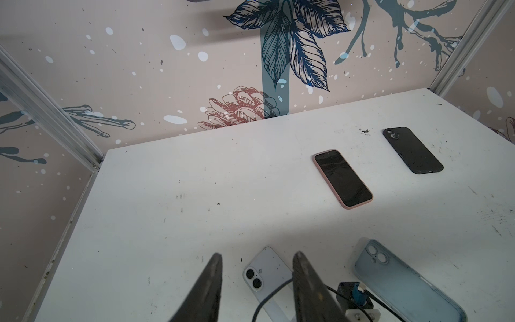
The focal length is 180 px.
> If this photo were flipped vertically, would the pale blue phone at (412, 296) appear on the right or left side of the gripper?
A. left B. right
B
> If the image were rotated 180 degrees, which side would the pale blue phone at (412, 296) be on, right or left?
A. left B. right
A
